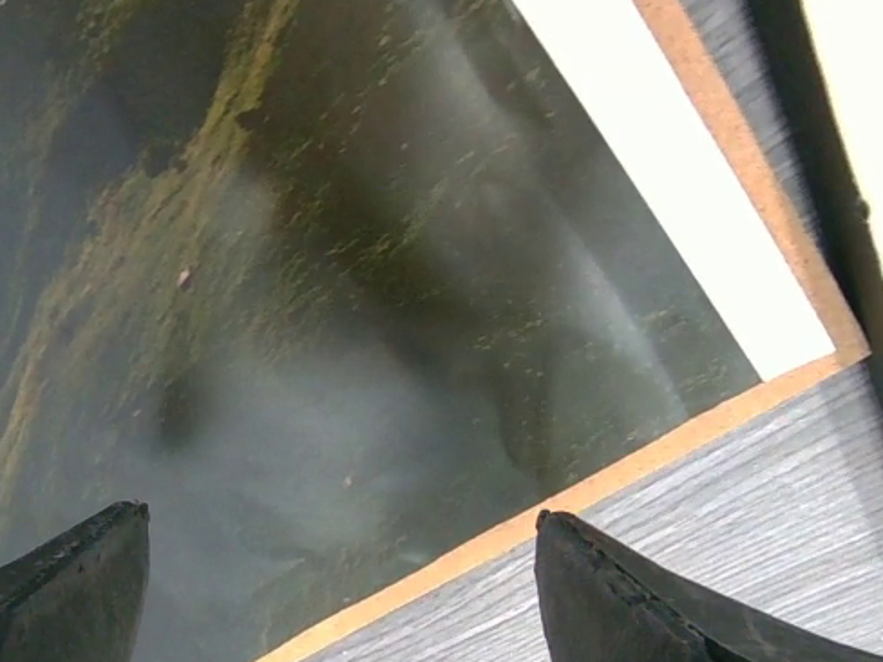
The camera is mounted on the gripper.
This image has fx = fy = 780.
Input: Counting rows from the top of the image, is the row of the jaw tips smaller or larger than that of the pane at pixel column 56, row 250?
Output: larger
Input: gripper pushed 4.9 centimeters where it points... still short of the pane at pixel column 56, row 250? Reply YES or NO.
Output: NO
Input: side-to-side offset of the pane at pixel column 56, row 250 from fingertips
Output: left 0.049 meters
